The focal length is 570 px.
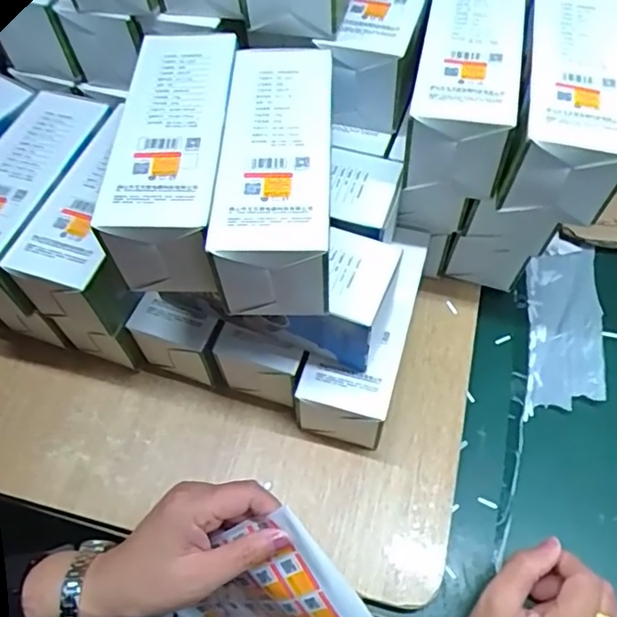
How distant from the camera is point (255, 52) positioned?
401mm

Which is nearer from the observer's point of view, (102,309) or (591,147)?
(591,147)

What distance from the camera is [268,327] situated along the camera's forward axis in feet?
1.429

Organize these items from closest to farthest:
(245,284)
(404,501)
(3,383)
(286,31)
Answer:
(245,284) < (286,31) < (404,501) < (3,383)

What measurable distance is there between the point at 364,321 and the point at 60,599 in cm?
27.1

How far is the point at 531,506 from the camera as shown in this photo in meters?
0.463

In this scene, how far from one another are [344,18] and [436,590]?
0.426m

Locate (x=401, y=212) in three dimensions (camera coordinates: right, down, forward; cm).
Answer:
(8.0, -8.2, 49.4)

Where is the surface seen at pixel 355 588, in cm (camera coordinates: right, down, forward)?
(3.4, 20.4, 41.9)

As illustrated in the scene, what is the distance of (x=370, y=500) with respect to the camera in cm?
45.1

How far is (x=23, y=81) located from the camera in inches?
19.64

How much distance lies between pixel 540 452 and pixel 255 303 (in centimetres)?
29.0

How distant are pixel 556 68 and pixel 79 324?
39.8 cm

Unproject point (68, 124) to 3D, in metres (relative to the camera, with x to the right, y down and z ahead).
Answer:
(-0.197, -0.151, 0.471)

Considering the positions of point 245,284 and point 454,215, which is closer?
point 245,284

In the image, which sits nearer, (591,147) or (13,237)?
(591,147)

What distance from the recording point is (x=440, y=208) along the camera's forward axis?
0.466m

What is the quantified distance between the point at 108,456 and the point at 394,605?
0.837 ft

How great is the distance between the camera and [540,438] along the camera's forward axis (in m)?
0.490

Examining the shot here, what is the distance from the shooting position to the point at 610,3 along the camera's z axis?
0.434 metres

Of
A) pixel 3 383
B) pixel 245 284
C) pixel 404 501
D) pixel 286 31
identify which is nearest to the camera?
pixel 245 284

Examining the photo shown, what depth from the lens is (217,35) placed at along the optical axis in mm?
411

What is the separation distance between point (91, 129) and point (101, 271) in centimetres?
14.5
